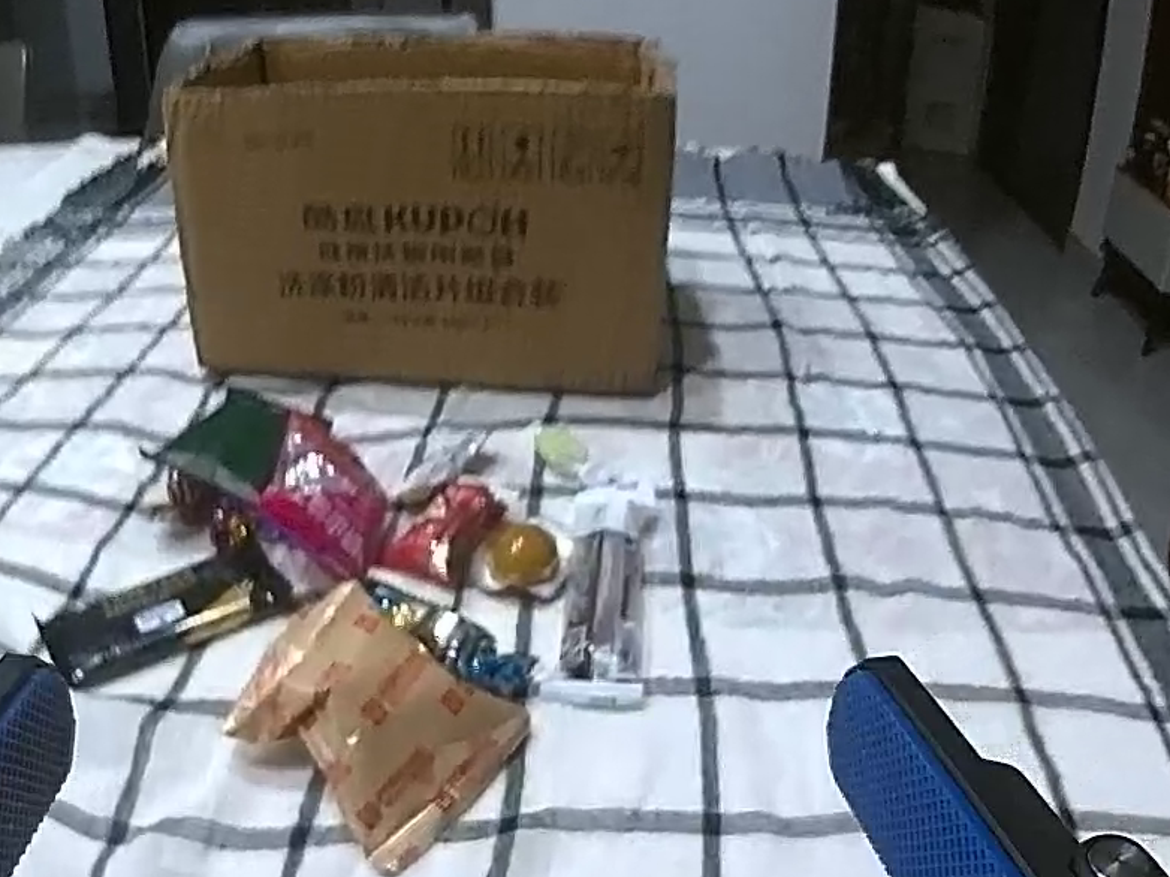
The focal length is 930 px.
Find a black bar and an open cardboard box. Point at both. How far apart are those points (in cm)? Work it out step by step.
Black bar: at (171, 620), depth ~ 31.2 cm
Open cardboard box: at (427, 213), depth ~ 40.5 cm
Offset across the image ~ 18.3 cm
Depth offset = 40.5 - 31.2 = 9.3 cm
Total distance = sqrt(offset across the image**2 + depth offset**2) = sqrt(18.3**2 + 9.3**2) = 20.5 cm
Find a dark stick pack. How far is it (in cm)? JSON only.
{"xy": [605, 620], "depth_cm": 30.0}
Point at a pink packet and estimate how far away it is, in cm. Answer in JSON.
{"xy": [320, 505], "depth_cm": 32.4}
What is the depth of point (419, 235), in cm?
41.2
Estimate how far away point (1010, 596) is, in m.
0.312
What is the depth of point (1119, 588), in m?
0.304
